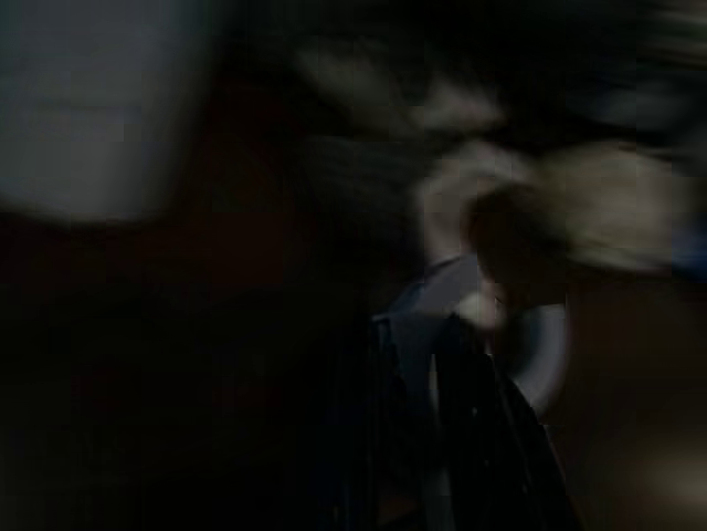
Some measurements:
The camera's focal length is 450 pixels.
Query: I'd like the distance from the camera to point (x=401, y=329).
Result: 98 mm.
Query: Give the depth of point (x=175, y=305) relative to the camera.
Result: 120 mm.
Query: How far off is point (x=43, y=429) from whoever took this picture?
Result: 102 mm.
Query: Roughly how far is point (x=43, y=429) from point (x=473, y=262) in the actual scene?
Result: 111 mm.
